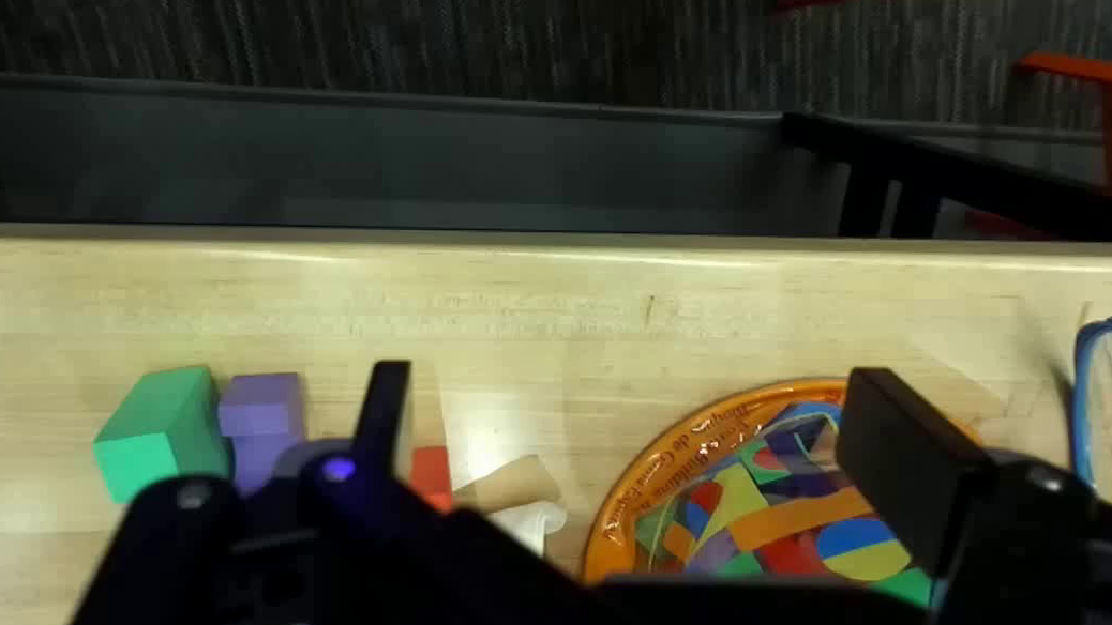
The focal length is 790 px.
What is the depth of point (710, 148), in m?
1.46
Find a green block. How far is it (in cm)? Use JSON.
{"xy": [159, 442], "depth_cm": 38.1}
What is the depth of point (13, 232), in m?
0.43
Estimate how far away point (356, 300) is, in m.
0.45
